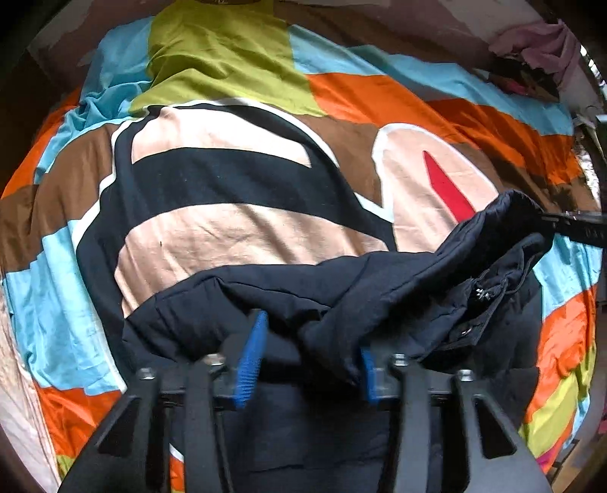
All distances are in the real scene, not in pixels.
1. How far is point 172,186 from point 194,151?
3.8 cm
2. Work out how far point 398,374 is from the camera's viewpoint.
6.6 cm
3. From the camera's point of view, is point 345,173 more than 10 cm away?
Yep
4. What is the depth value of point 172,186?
17.4 cm
